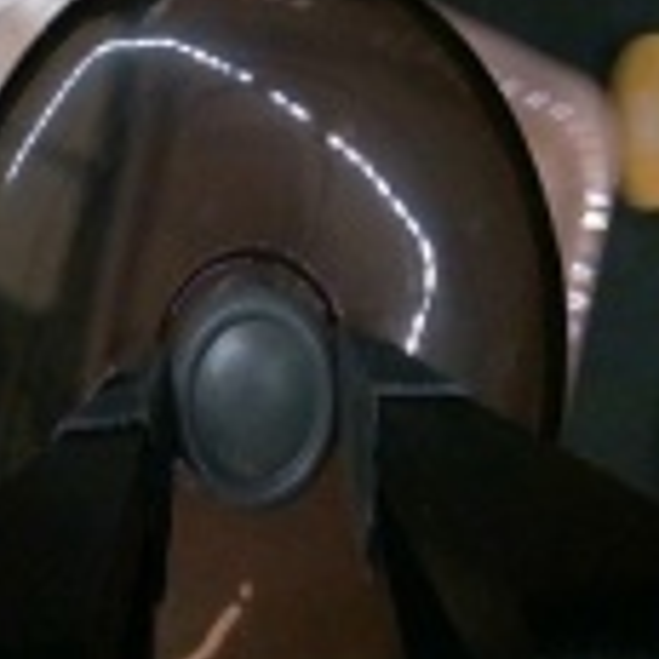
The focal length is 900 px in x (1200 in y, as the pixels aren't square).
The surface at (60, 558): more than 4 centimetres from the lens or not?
yes
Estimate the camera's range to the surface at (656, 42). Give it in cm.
27.1 centimetres
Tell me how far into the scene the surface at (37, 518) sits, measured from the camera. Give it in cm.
8.9 centimetres
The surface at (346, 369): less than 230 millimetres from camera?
yes
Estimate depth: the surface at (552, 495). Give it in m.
0.095 metres
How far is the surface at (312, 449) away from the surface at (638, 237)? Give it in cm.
18.9 centimetres
